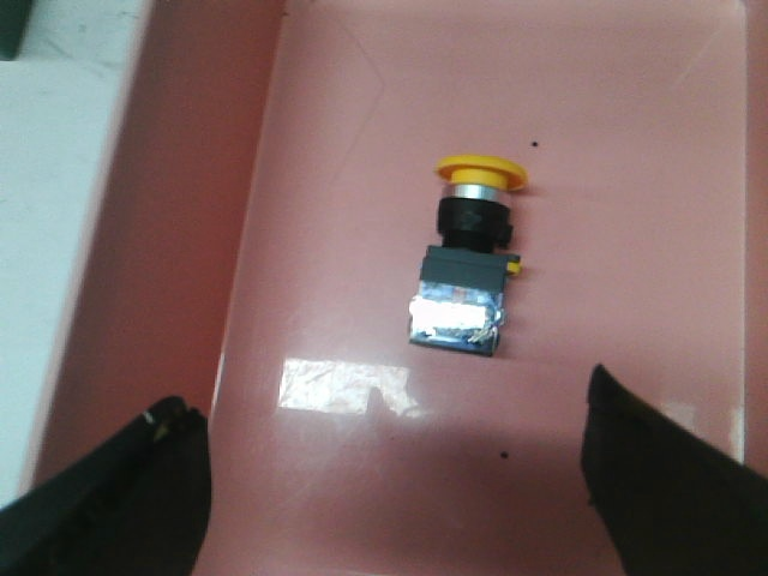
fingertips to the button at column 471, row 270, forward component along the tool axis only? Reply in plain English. 12.2 centimetres or so.
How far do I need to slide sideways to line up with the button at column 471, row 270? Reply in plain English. Roughly 3.2 centimetres to the right for the button at column 471, row 270.
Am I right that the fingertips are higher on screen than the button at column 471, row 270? No.
